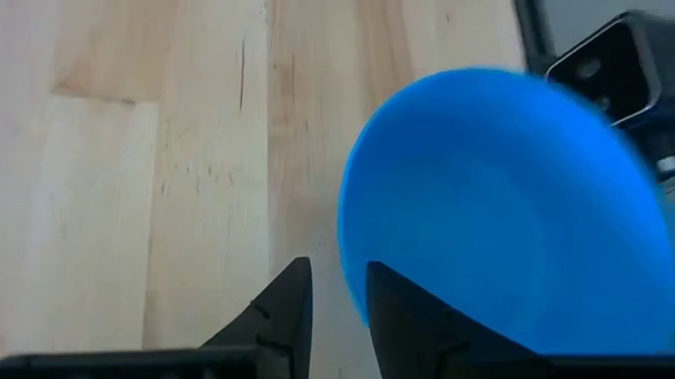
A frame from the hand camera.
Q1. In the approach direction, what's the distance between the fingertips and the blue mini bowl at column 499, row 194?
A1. Roughly 6.5 cm.

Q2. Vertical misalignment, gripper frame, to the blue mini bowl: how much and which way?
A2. Up by 0.5 cm.

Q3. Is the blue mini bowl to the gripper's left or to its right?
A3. Right.

